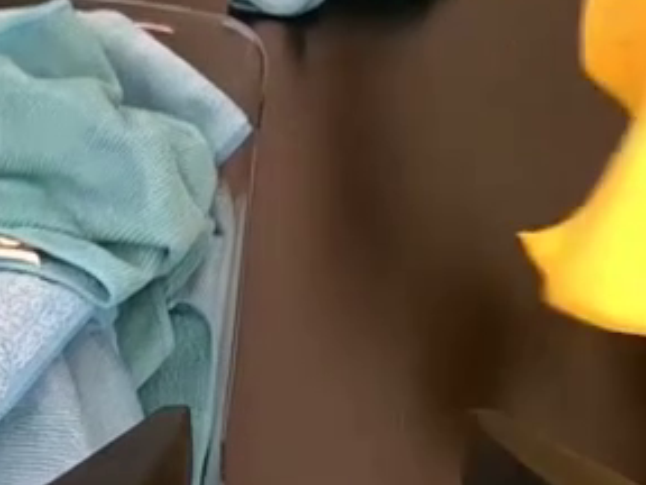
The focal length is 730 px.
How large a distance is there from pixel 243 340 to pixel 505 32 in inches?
11.46

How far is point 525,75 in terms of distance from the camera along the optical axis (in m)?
0.508

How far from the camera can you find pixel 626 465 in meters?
0.383

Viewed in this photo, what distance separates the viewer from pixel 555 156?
1.566 ft

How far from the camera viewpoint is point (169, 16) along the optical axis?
0.355 meters

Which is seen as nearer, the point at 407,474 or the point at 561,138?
the point at 407,474

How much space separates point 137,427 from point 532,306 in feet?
1.181

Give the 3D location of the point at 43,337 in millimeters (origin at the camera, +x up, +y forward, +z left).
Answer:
(-33, 248, 98)

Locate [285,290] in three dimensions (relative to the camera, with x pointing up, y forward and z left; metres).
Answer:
(-0.027, 0.406, 0.021)

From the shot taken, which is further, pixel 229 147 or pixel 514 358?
pixel 514 358

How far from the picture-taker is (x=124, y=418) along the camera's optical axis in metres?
0.282

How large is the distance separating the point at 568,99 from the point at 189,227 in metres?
0.314

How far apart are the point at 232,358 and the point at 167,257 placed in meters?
0.108

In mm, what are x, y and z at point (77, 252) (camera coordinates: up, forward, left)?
(-4, 269, 92)

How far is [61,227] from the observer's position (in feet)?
0.933

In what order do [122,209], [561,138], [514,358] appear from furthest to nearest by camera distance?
[561,138] > [514,358] > [122,209]

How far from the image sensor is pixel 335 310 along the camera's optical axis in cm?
40.5

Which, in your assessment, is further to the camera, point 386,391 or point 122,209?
point 386,391

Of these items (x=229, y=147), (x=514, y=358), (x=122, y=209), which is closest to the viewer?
(x=122, y=209)

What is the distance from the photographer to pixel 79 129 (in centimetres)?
27.7

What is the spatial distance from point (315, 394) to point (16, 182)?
0.596 ft

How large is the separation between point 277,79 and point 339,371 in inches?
7.87

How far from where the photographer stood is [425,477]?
36.5 centimetres
